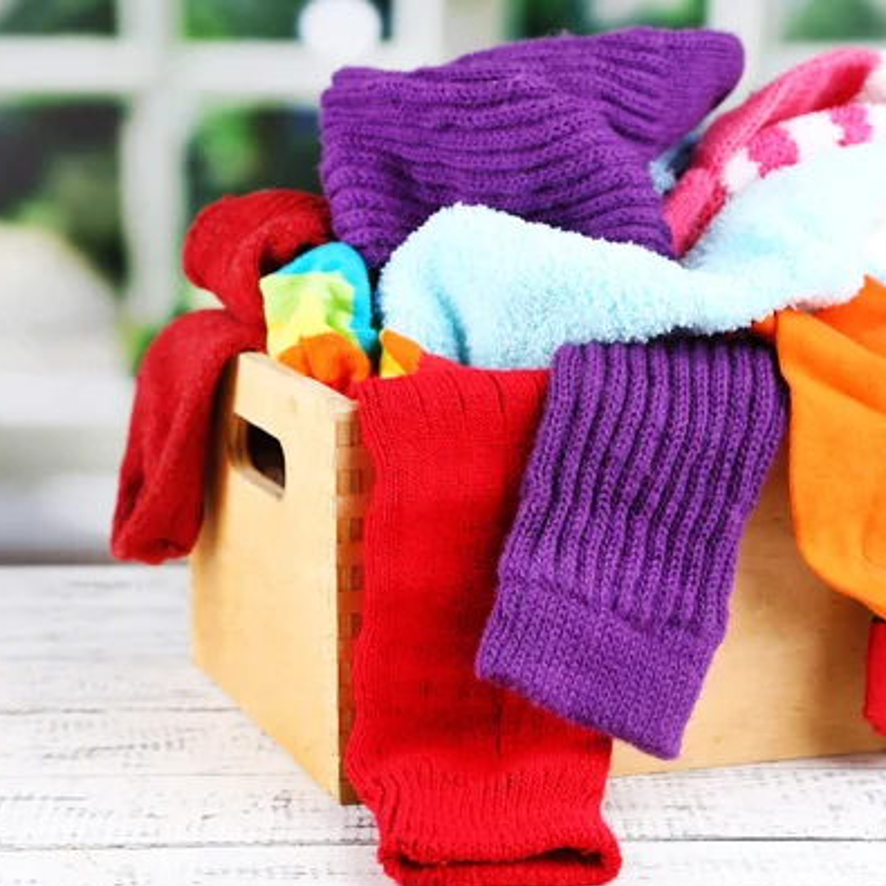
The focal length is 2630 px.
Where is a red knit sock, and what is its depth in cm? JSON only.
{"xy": [425, 647], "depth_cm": 94.0}
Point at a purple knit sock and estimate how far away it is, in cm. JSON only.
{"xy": [633, 532], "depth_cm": 93.9}
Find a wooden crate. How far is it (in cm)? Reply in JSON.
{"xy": [319, 597], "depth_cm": 97.2}
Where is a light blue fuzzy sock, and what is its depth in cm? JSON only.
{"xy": [638, 288], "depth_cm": 94.8}
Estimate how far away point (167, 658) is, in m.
1.16
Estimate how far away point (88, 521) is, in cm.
137.7
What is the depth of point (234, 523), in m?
1.07
